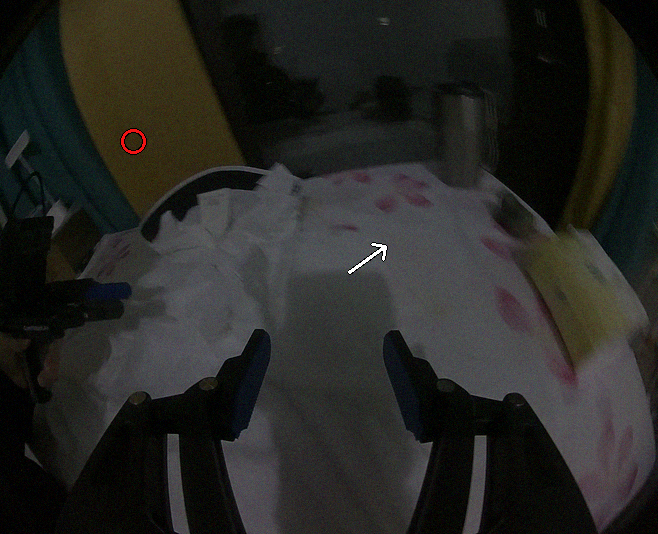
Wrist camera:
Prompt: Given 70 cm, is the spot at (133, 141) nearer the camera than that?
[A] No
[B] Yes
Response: B

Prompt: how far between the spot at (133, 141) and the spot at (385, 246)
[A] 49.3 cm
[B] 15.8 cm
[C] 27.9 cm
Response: A

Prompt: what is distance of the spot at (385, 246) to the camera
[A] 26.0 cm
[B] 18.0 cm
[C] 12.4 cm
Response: A

